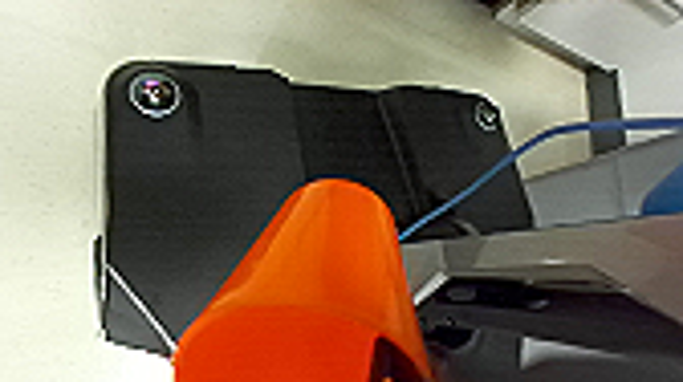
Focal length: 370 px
depth check: the spot at pixel 262,123 vs the spot at pixel 347,335, which is farther
That's the spot at pixel 262,123.
Camera distance of the spot at pixel 445,103 (centimeters)?
It's roughly 65.2 cm from the lens.
which one is more distant the spot at pixel 180,160 or the spot at pixel 205,355
The spot at pixel 180,160 sits farther back.
Depth of the spot at pixel 115,184 from the viewer (centimeters)?
Looks like 39.6 cm.
Please tell me the depth of the spot at pixel 132,123 as seen from the camera. Measure in centimeters.
Its depth is about 41.8 cm.
